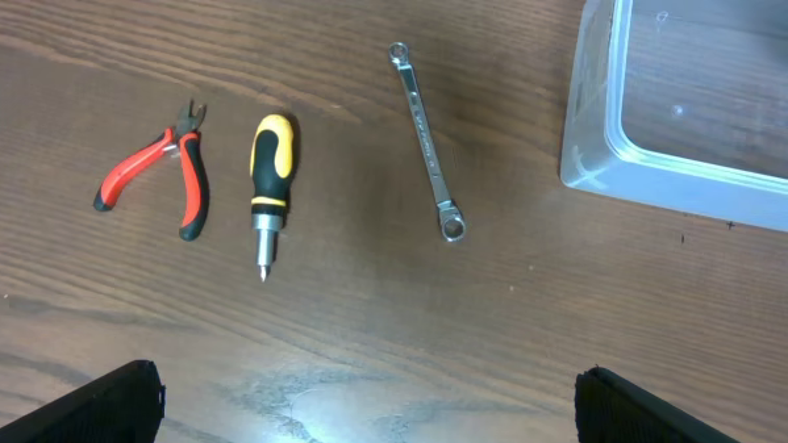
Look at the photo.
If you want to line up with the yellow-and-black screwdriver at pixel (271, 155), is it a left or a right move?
Left.
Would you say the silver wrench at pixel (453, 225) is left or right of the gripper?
Right.
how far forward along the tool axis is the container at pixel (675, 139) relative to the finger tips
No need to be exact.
26cm.
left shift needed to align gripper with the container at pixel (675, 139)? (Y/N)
N.
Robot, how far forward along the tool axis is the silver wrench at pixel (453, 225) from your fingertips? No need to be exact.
22cm.
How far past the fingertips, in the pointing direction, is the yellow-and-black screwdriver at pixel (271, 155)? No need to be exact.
23cm.
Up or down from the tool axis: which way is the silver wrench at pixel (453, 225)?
Down.
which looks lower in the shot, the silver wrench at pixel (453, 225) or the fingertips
The fingertips.
